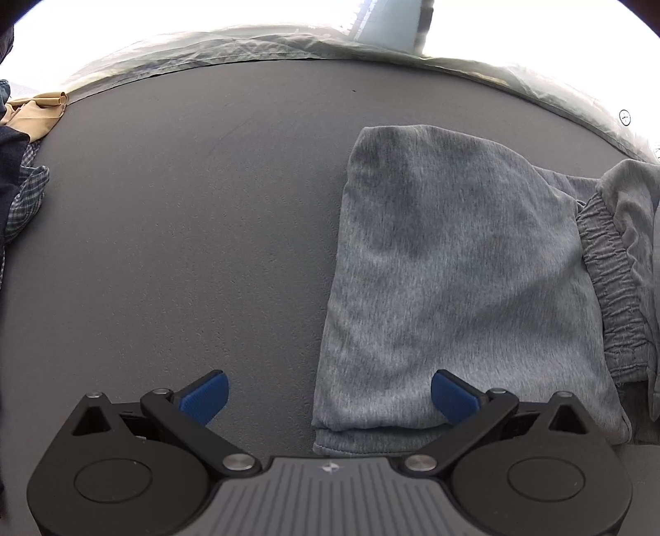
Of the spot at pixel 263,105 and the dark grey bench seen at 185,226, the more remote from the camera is the spot at pixel 263,105.
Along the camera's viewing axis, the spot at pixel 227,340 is 176 millimetres out.
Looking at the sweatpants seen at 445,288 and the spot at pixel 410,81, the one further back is the spot at pixel 410,81.
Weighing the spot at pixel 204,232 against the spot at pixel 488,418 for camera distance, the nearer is the spot at pixel 488,418.
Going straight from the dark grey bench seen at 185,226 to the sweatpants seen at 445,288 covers 185 millimetres.
